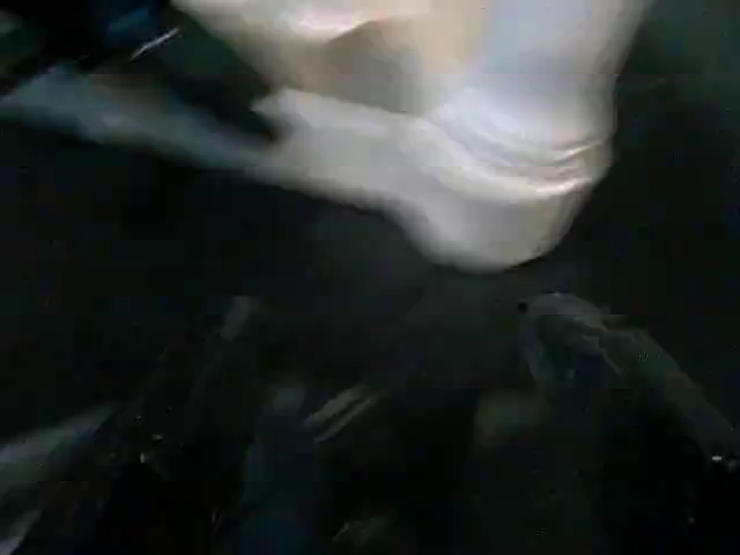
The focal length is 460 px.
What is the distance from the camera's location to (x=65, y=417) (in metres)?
0.156

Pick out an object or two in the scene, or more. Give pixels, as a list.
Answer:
- pale rounded socket (486,174)

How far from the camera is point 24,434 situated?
151mm
